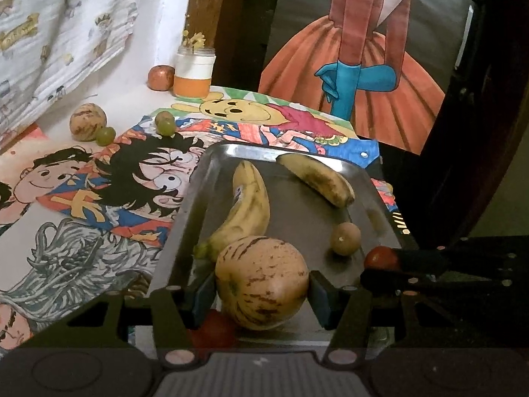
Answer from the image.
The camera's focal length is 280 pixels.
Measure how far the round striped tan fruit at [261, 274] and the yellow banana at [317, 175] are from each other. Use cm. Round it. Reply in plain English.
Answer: The real-world distance between the round striped tan fruit at [261, 274] and the yellow banana at [317, 175] is approximately 20 cm.
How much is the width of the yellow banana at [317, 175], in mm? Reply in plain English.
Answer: The estimated width of the yellow banana at [317, 175] is 30 mm.
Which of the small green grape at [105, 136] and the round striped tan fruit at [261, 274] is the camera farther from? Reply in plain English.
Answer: Of the two, the small green grape at [105, 136] and the round striped tan fruit at [261, 274], the farther is the small green grape.
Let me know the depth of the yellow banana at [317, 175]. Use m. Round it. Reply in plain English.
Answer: In camera coordinates, the yellow banana at [317, 175] has a depth of 0.31 m.
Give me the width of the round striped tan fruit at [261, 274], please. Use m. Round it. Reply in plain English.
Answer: The round striped tan fruit at [261, 274] measures 0.05 m across.
